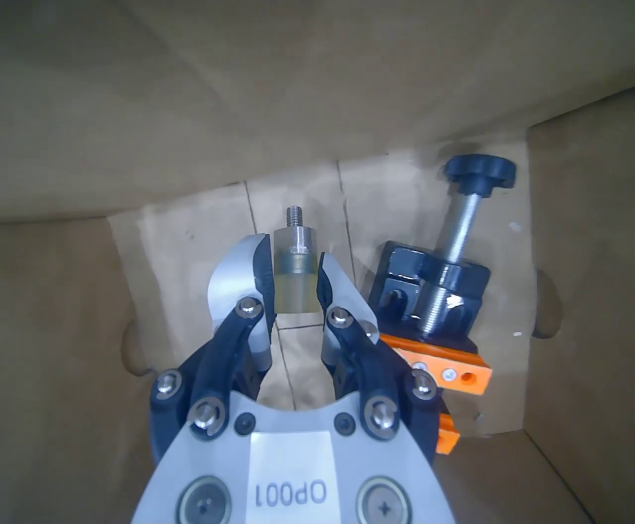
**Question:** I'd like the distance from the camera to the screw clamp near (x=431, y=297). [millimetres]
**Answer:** 131 mm

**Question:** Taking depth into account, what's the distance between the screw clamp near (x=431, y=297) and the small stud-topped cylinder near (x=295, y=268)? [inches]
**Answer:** 3.1 in

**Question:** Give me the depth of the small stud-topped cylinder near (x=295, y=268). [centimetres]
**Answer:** 12.0 cm

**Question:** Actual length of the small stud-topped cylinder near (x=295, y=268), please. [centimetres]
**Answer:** 5.6 cm

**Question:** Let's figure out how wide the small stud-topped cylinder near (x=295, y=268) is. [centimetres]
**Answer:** 2.3 cm

